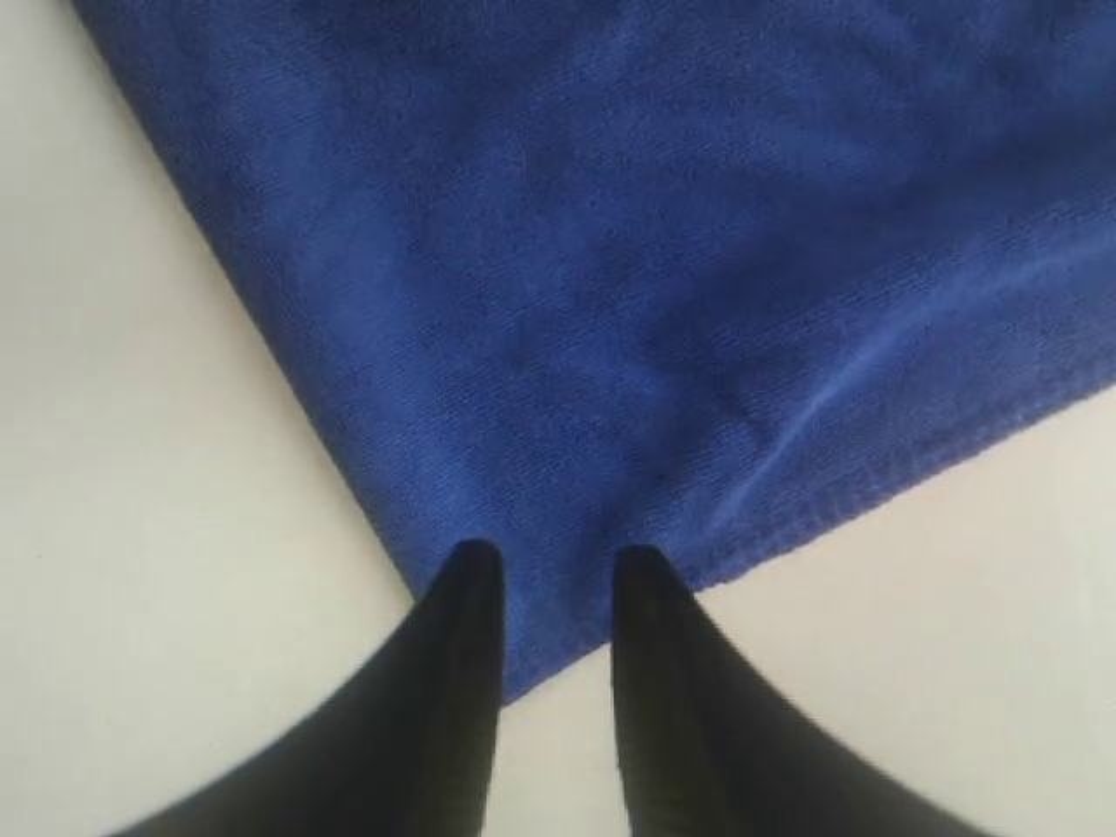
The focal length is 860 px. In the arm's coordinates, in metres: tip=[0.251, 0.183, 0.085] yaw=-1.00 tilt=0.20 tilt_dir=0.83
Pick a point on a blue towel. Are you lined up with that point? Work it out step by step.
Blue towel: pixel (598, 274)
Spot straight below the gripper: (565, 470)
Error right in the image ~ 0.006 m
Error up in the image ~ 0.044 m
Image right, in the arm's axes = (cos(yaw), sin(yaw)) = (cos(-1.00), sin(-1.00)) = (0.540, -0.841)
Image up, in the arm's axes = (-sin(yaw), cos(yaw)) = (0.841, 0.540)
Move = error right * image right + error up * image up = 0.006 * (0.540, -0.841) + 0.044 * (0.841, 0.540) = (0.040, 0.019) m
New position = tip + move = (0.251, 0.183) + (0.040, 0.019) = (0.291, 0.202) m
Distance to move = sqrt(0.040**2 + 0.019**2) = 0.044 m
Lined up (within 0.02 m)? 0.044 >= 0.02, so no
